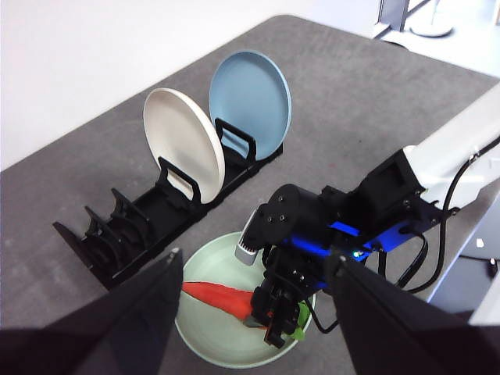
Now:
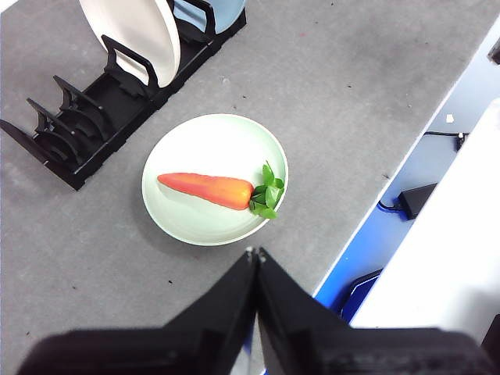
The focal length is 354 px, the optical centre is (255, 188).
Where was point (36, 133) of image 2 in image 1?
[85, 236]
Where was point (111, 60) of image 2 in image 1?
[162, 176]
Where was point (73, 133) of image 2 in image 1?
[119, 240]
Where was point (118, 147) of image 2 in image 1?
[156, 254]
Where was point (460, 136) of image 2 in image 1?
[492, 262]
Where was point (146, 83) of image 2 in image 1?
[190, 199]
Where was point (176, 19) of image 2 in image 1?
[224, 147]
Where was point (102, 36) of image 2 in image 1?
[159, 157]
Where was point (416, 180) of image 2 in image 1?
[448, 307]
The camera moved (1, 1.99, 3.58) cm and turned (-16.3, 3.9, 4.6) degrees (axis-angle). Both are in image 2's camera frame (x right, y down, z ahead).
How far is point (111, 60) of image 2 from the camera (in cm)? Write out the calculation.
Match in image 1: (162, 176)
Lens distortion: small
Without the rotation = (162, 176) rotated by (16.3, -3.9, -4.6) degrees = (125, 79)
Parallax in y = 79 - 60 = 19 px
Pixels from centre = 79 - 188 = -109 px
Depth = (focal length * move down - pixels from centre * move ahead) / parallax = (354 * 1.99 - (-109) * 3.58) / 19 = (704.46 - (-390.22)) / 19 = 1094.68 / 19 = 57.6 cm
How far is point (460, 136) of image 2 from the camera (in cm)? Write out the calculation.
Match in image 1: (492, 262)
Lens distortion: small
Without the rotation = (492, 262) rotated by (16.3, -3.9, -4.6) degrees = (457, 142)
Parallax in y = 142 - 136 = 6 px, too small to triangulate
Estimated depth ≈ 138.4 cm
